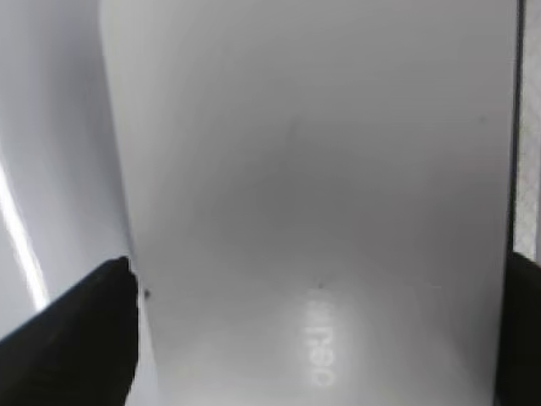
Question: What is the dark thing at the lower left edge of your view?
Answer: A gripper finger

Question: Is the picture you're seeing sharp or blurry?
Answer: Blurry

Question: Euclidean distance, fingertips → the point at [313, 143], in centimetres? Return JSON.
Answer: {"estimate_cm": 4.2}

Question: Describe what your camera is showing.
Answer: A large, smooth grey surface with faint pale lettering near the bottom fills most of the blurry view, with dark gripper fingers at the lower left and right edges.

